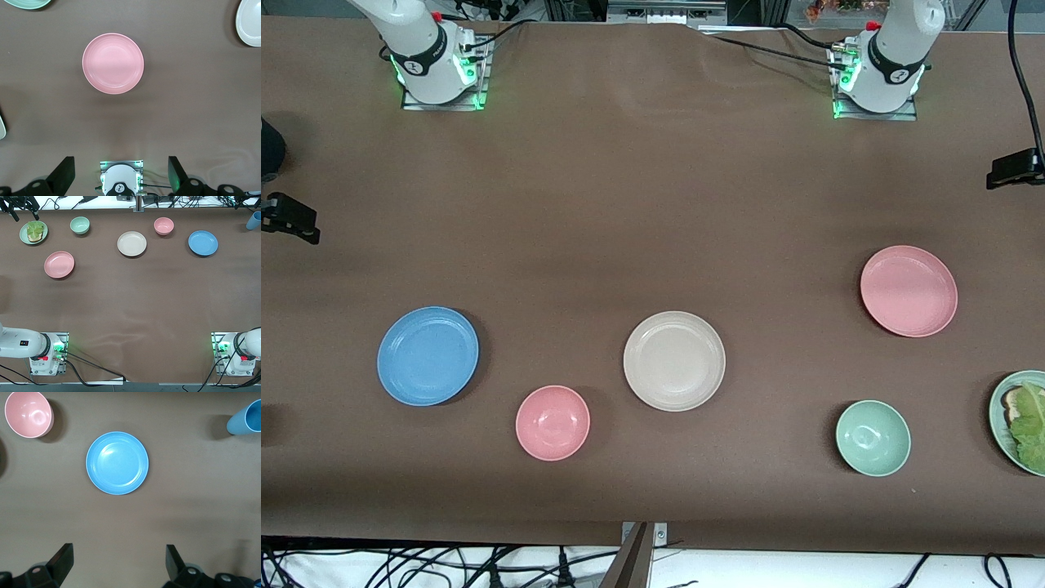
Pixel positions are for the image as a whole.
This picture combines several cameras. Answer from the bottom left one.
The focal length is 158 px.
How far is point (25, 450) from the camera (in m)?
0.523
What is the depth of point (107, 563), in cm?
59.0
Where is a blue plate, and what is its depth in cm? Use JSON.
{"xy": [117, 462], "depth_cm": 52.0}
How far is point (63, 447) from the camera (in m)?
0.520
